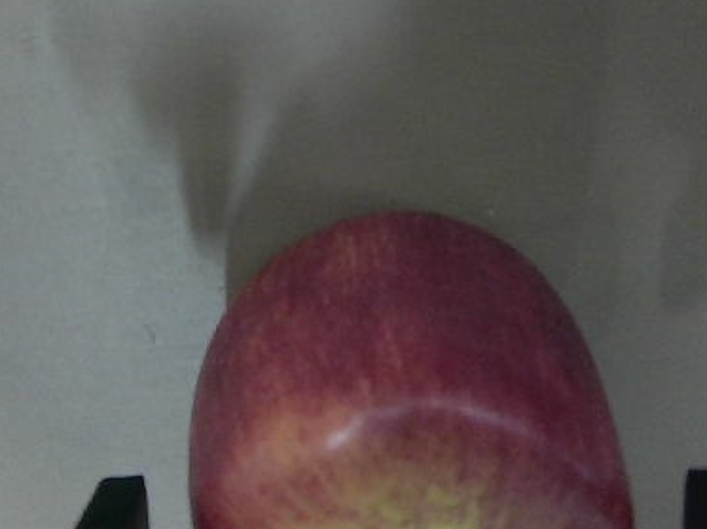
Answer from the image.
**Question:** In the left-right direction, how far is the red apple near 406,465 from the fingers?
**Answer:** Left by 0.003 meters.

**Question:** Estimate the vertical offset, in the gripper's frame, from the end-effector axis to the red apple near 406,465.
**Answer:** Up by 0.021 meters.

